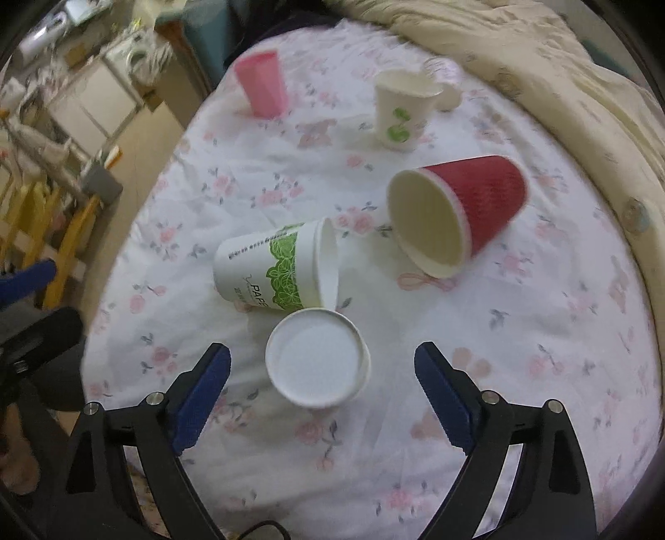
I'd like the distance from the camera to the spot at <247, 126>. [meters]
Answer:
About 0.303 m
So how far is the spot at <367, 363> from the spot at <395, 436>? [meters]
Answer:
About 0.082 m
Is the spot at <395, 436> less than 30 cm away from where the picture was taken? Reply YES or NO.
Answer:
YES
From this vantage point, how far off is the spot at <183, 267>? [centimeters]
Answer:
About 22.8 cm
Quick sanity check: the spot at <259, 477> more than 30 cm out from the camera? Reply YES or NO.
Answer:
NO
